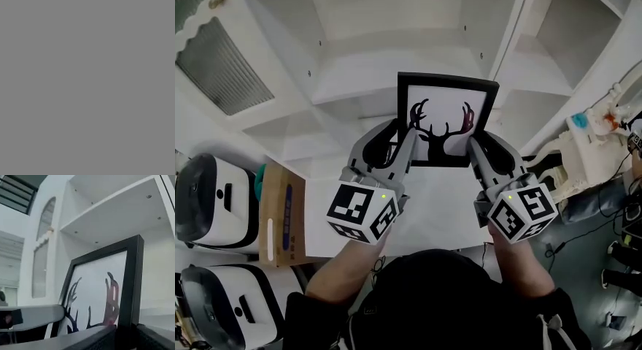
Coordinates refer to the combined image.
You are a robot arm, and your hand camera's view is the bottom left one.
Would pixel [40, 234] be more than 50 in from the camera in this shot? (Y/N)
N

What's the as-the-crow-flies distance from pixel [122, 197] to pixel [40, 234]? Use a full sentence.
The real-world distance between pixel [122, 197] and pixel [40, 234] is approximately 48.6 cm.

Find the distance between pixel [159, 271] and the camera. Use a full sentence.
From the viewpoint of this photo, pixel [159, 271] is 38.9 cm away.

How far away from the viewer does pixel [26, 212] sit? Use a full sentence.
The estimated depth of pixel [26, 212] from the camera is 229.7 cm.

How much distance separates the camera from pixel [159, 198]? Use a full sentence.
From the lens, pixel [159, 198] is about 28.7 cm away.

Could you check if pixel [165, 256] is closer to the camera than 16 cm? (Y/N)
N

